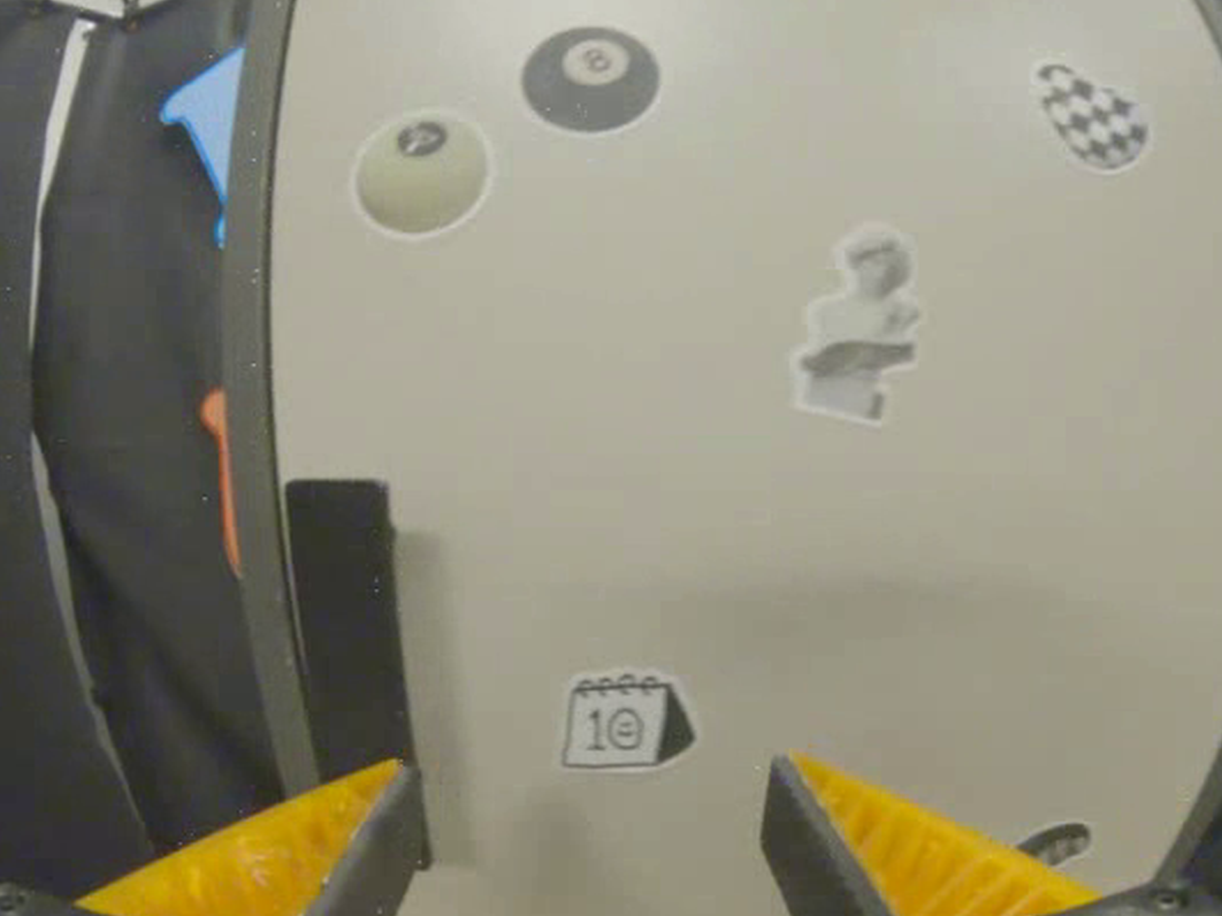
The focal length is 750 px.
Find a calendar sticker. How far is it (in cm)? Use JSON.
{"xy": [624, 719], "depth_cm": 23.9}
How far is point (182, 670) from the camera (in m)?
0.997
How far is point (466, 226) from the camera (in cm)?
21.6
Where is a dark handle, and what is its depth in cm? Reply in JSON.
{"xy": [341, 622], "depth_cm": 22.4}
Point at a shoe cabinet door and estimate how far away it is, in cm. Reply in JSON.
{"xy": [781, 452], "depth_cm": 21.6}
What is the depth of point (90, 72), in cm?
92.5
